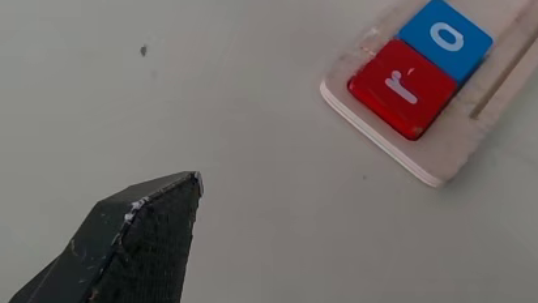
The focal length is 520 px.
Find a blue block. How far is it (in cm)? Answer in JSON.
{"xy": [438, 33], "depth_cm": 20.0}
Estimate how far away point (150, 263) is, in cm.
7.6
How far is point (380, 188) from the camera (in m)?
0.167
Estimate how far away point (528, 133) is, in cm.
19.0
